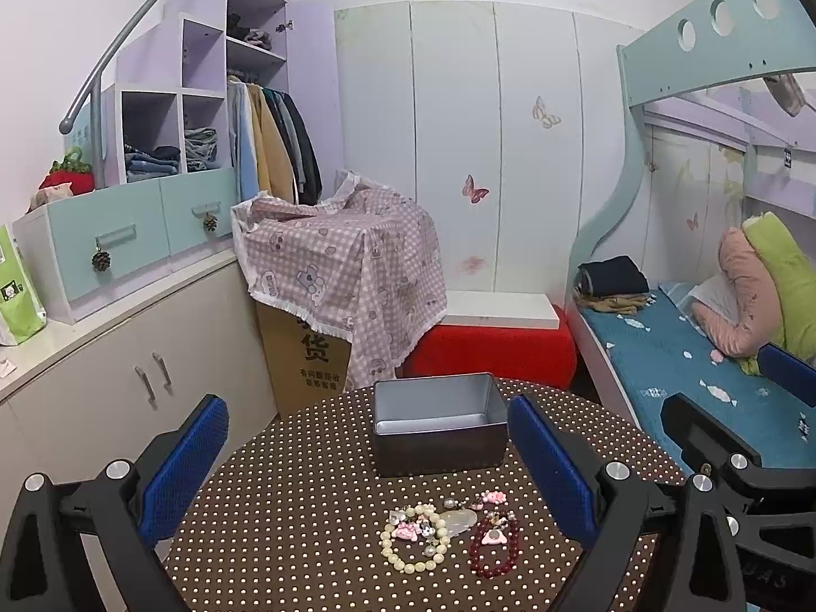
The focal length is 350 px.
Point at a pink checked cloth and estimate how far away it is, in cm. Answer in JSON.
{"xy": [355, 264], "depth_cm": 96.9}
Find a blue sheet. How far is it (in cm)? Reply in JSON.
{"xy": [652, 368], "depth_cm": 85.6}
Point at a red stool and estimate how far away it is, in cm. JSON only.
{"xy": [533, 355], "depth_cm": 136.2}
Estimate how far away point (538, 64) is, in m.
1.20
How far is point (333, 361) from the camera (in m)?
1.17
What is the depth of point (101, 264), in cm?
66.1
